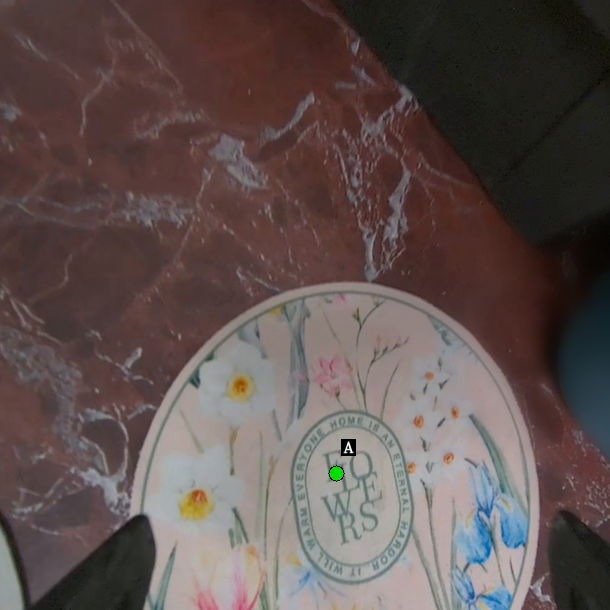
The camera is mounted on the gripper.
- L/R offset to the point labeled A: left by 0.6 centimetres
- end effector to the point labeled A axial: 6.4 centimetres
